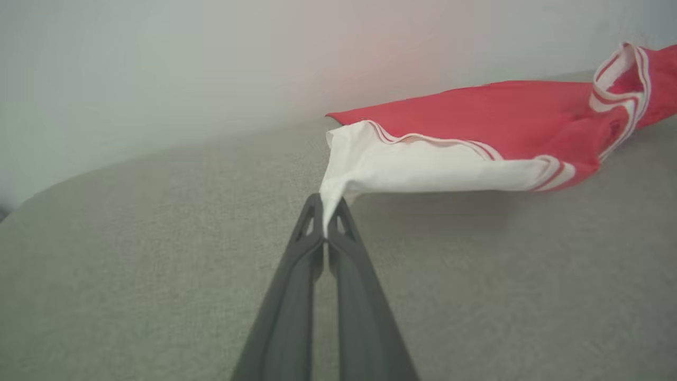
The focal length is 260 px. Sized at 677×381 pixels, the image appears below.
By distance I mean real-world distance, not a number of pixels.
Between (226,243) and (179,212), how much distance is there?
0.233 feet

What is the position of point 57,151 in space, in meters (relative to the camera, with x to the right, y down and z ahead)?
(-0.534, -0.059, 0.467)

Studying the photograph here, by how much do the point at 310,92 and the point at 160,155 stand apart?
28.4cm

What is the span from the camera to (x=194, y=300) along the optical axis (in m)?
0.181

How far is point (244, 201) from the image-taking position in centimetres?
24.8

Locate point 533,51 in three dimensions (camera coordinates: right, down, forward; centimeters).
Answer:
(43.3, -28.9, 55.0)

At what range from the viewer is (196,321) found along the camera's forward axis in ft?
0.558

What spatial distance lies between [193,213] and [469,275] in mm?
240

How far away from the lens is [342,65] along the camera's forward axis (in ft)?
1.580

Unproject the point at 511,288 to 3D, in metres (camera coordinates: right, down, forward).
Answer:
(0.119, 0.072, 0.172)

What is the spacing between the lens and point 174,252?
0.695 feet

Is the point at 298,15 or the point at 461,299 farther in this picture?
the point at 298,15

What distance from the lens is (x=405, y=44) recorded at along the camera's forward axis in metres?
0.482

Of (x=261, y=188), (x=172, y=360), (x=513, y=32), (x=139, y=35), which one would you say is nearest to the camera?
(x=172, y=360)

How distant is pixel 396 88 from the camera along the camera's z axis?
0.536 m

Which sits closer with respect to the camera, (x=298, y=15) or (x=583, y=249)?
(x=583, y=249)

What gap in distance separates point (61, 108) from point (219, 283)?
495mm

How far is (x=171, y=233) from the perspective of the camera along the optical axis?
22.7 cm

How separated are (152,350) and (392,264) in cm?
16.9

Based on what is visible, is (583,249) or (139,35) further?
(139,35)

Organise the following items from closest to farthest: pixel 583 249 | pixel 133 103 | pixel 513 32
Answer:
pixel 583 249 < pixel 133 103 < pixel 513 32

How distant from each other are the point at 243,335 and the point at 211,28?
1.430 feet

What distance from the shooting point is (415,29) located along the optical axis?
467 mm
